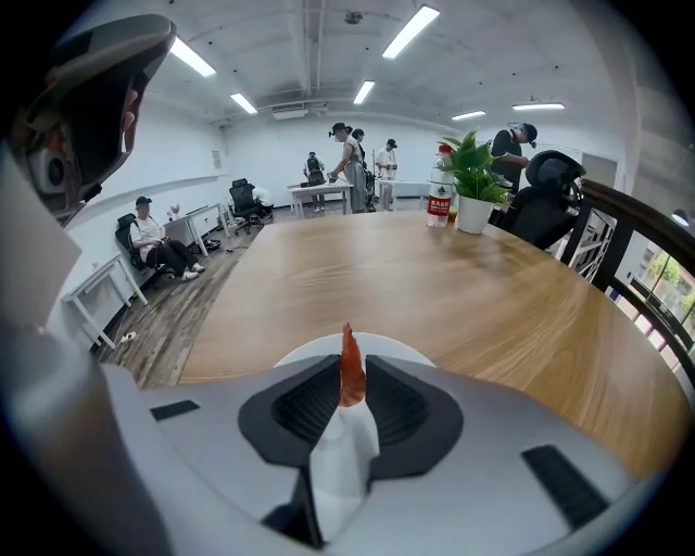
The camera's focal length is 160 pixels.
potted plant (x, y) - (474, 184)
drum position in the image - No drum in this image.
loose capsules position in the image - Can't see any loose capsules.
